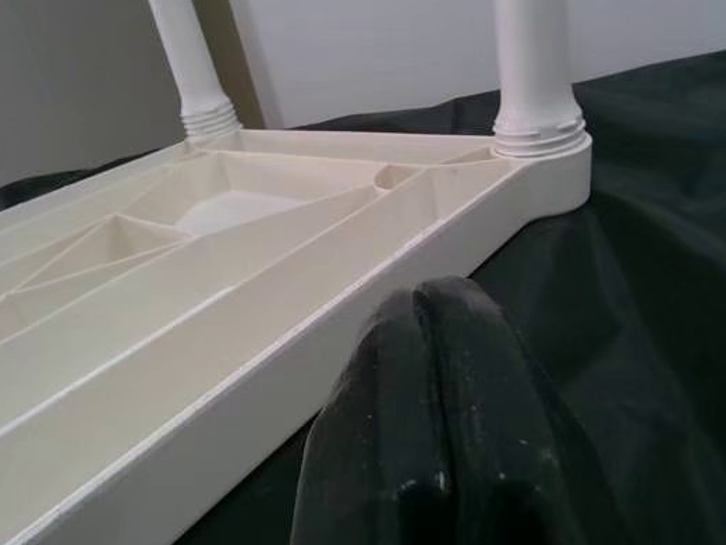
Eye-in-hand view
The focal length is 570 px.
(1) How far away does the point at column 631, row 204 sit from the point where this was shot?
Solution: 291 mm
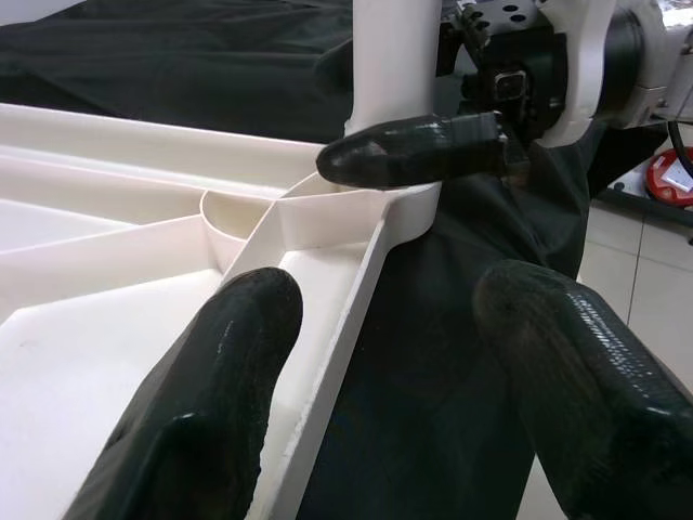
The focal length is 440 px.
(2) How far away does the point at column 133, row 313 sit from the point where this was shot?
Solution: 193 mm
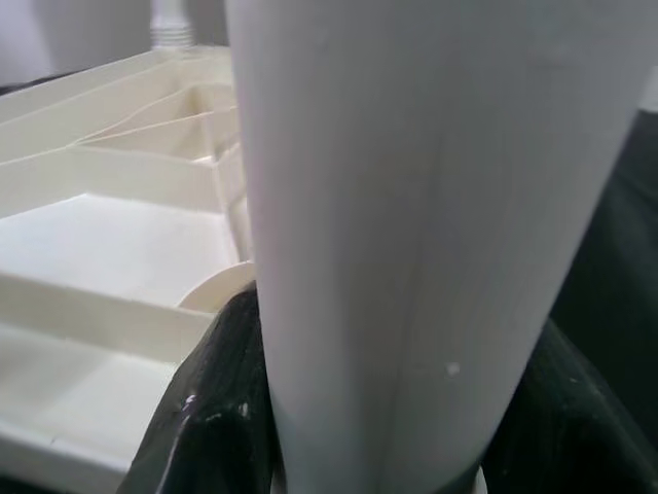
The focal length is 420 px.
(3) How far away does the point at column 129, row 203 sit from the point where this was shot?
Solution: 250 mm
